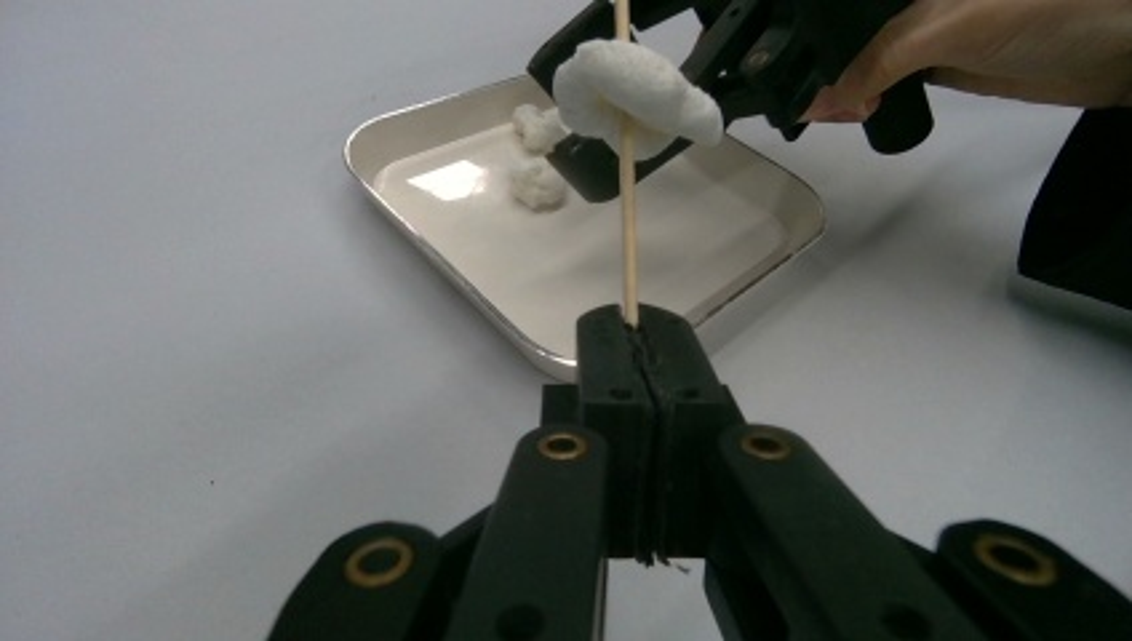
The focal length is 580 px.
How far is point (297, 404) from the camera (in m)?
0.163
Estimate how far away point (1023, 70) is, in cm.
19.6
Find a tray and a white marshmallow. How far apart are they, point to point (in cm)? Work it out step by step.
Tray: pixel (730, 215), depth ≈ 24.9 cm
White marshmallow: pixel (535, 180), depth ≈ 22.6 cm
Gap across the image ≈ 8.3 cm
Depth gap = 24.9 - 22.6 = 2.3 cm
Straight-line distance = sqrt(gap across the image^2 + depth gap^2) = sqrt(8.3^2 + 2.3^2) = 8.6 cm
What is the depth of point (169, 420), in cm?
15.5
